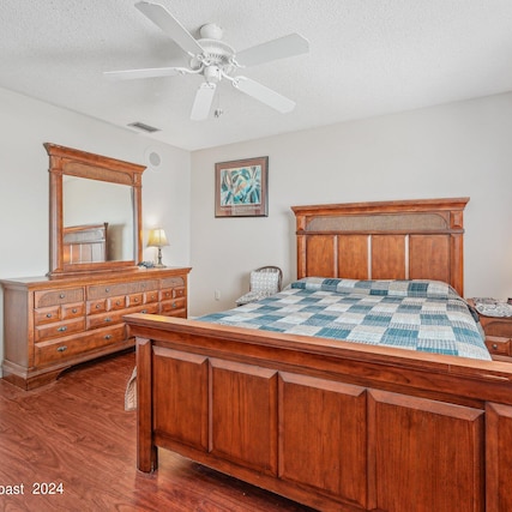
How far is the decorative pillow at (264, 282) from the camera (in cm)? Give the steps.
Edges: (249, 282), (278, 282)
Real size ~ 34.7 cm
Size in the image = 278 - 249 = 29 px
Focal length ~ 340 px
Depth = focal length * real size / size in the image = 340 * 34.7 / 29 = 406.8 cm
